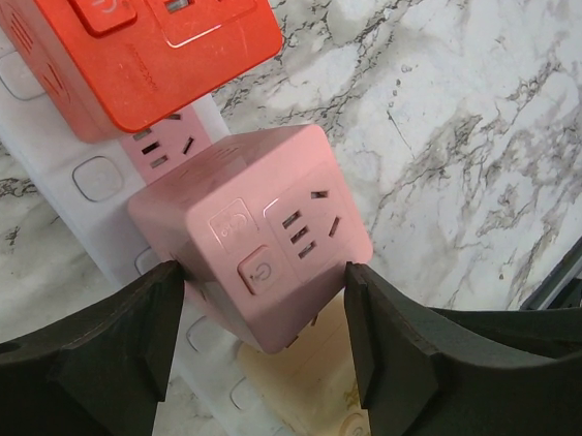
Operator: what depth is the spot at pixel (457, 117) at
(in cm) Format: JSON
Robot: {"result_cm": 32.2}
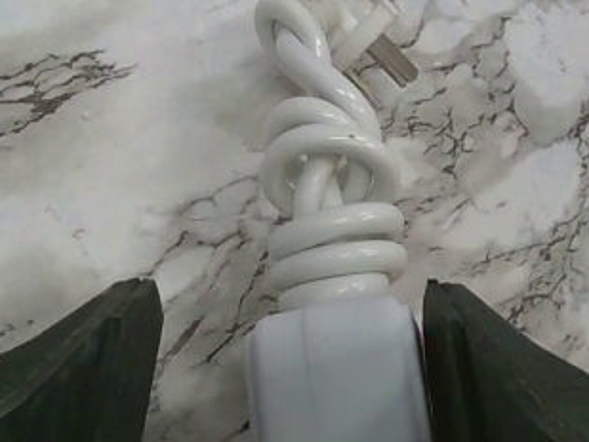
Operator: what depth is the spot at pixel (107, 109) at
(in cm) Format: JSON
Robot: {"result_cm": 20.5}
